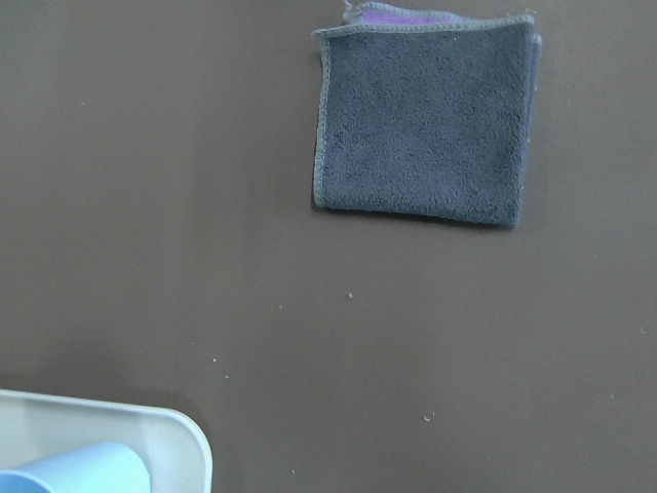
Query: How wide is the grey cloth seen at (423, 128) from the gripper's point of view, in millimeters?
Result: about 124 millimeters
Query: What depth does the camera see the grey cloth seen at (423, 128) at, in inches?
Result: about 11.3 inches
